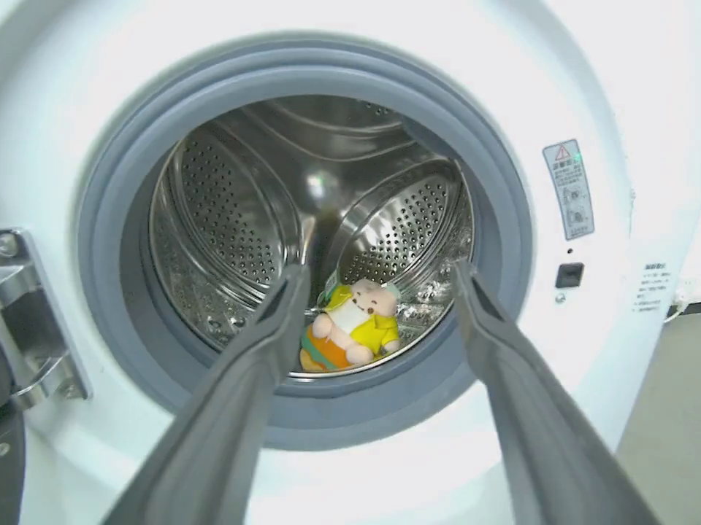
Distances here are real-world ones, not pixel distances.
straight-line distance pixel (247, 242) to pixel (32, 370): 41 cm.
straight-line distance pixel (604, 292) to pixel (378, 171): 42 cm.
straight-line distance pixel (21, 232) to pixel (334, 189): 45 cm.
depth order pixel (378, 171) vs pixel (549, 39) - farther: Pixel (378, 171).
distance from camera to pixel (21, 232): 25 cm.
